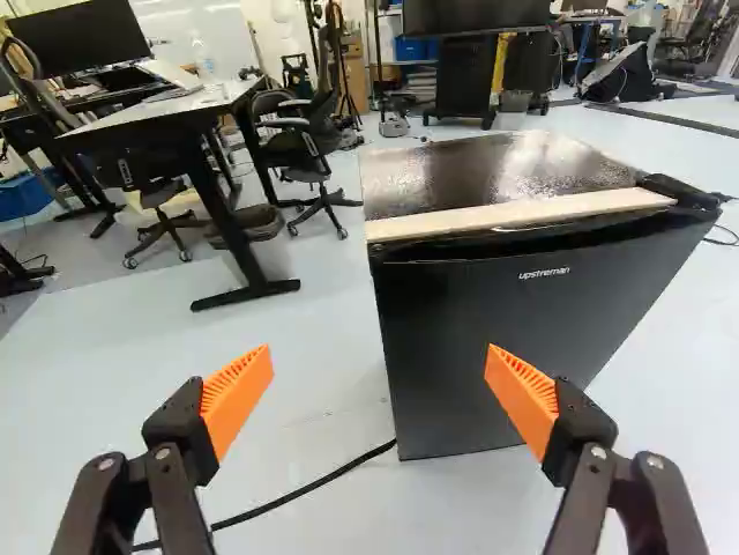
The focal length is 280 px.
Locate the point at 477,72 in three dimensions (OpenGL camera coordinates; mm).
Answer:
(1130, 2549, -3208)

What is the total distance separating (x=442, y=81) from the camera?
3.413 metres

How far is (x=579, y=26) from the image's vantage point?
4.429 metres

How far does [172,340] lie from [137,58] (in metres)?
1.740

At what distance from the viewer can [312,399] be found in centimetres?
103.0

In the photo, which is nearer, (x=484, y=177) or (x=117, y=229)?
(x=484, y=177)

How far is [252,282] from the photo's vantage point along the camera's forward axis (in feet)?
4.596

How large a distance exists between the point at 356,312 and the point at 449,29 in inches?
125.97

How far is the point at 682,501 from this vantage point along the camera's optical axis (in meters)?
0.084

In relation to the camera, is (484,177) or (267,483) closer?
(484,177)

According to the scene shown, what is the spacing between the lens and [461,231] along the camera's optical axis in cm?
36.1

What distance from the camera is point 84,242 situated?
7.335 feet

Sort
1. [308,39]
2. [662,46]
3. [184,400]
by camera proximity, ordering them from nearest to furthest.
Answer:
[184,400]
[308,39]
[662,46]

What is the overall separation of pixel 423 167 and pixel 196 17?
4879 millimetres

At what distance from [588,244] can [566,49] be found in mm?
6598

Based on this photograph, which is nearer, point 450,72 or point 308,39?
point 308,39

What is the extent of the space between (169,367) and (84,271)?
1438mm

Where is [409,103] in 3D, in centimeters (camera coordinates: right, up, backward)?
(43.8, 290.5, -429.8)

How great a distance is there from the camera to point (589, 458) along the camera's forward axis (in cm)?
10.1

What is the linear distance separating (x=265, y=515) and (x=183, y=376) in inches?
27.18

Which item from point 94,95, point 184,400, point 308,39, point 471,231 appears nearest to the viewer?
point 184,400

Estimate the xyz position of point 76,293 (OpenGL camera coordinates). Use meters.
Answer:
(-1.928, -0.026, -1.694)

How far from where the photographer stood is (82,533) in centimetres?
7.5
